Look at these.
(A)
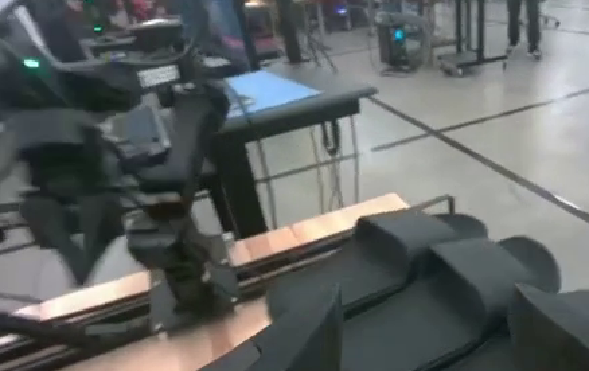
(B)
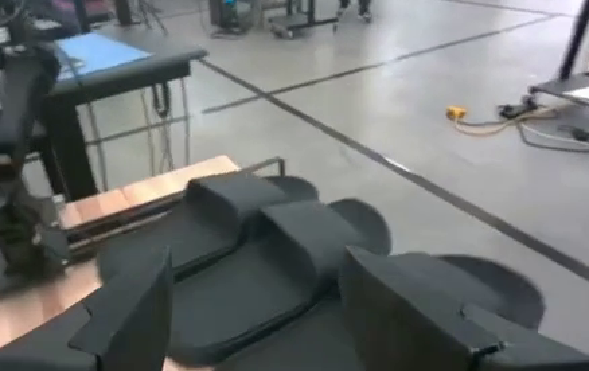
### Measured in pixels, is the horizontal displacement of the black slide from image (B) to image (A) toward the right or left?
right

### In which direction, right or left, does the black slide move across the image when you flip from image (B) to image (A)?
right

